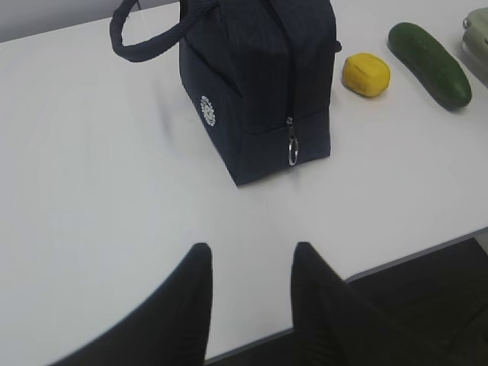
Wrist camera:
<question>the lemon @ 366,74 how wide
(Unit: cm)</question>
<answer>6.9cm.</answer>
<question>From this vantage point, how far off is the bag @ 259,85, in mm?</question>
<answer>352mm.</answer>
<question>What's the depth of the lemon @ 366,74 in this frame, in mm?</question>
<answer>511mm.</answer>
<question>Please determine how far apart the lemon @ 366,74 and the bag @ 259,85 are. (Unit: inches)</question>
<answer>8.8in.</answer>
